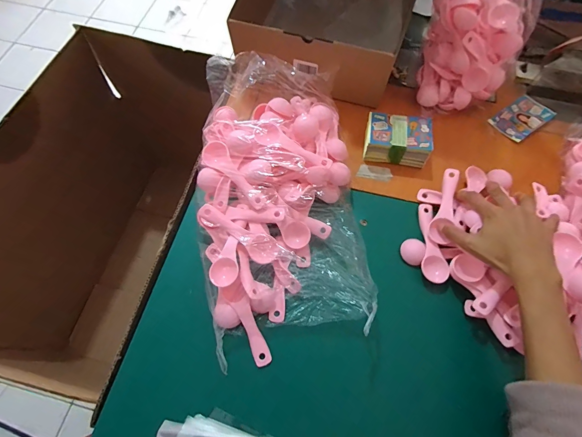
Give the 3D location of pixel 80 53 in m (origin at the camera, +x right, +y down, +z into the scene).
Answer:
(-0.421, -0.330, 0.626)

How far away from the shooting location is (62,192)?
0.743 metres

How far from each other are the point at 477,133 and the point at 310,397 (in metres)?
0.467

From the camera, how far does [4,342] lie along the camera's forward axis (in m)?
0.735

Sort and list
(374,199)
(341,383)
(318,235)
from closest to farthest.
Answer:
(341,383) → (318,235) → (374,199)

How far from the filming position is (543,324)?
11.83 inches

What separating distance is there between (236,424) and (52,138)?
669 millimetres

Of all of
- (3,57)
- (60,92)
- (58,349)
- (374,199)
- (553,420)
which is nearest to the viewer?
(553,420)

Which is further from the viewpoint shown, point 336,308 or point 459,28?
point 459,28

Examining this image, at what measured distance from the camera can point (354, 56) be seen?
44.2 cm

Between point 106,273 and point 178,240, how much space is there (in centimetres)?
60.3

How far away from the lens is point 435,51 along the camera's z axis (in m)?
0.485

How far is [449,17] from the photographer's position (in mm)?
435

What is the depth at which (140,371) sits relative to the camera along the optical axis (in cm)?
37.1

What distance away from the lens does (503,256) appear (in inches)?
13.68

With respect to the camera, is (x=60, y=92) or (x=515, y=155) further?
(x=60, y=92)

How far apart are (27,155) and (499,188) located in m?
0.832

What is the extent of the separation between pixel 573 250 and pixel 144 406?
0.538 m

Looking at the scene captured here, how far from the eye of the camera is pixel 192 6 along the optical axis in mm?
1822

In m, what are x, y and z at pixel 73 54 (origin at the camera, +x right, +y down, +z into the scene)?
(-0.426, -0.321, 0.613)

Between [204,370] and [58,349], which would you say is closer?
[204,370]

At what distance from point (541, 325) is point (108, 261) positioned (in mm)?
977

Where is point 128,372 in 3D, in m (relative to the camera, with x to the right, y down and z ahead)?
(-0.192, 0.183, 0.369)
